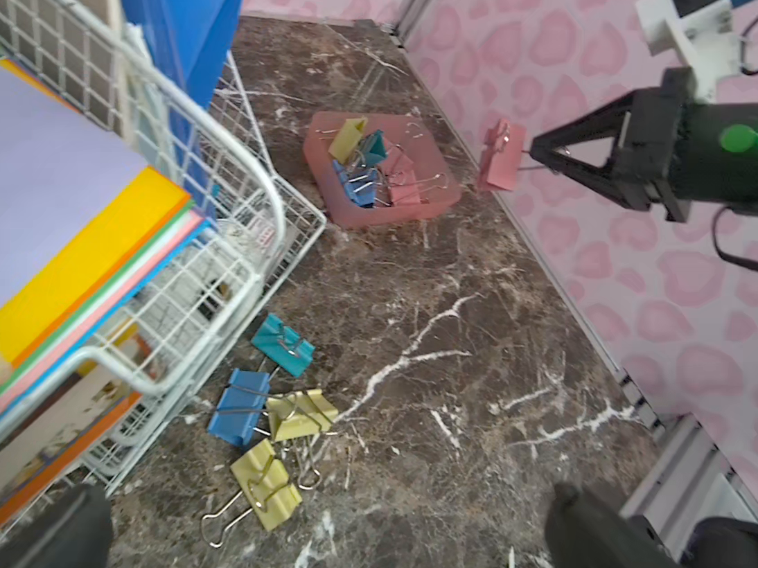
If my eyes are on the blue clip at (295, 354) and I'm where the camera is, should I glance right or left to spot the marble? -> right
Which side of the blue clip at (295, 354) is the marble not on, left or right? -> left
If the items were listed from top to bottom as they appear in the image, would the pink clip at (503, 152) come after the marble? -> no
